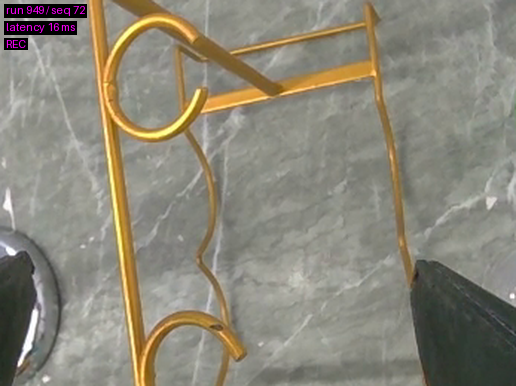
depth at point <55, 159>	22.8 in
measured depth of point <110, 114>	6.9 in
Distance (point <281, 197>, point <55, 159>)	8.5 in
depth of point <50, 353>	22.2 in
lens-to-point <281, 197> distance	20.1 in
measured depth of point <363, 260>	19.2 in
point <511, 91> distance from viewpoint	18.3 in
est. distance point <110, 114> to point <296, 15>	14.7 in
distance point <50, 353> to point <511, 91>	17.1 in
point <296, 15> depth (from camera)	20.5 in
